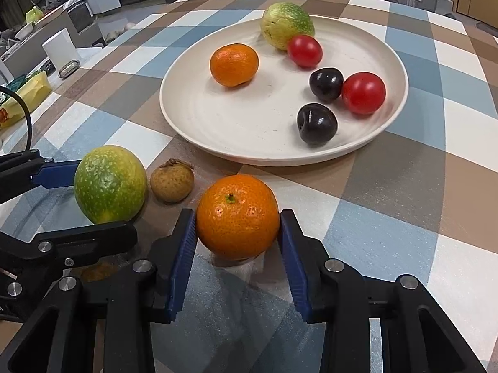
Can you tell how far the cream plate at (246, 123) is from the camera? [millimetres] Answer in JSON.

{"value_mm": 186}

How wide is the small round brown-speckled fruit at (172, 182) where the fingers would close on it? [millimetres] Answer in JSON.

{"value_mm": 28}

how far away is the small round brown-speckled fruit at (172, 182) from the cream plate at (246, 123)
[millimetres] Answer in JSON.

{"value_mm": 72}

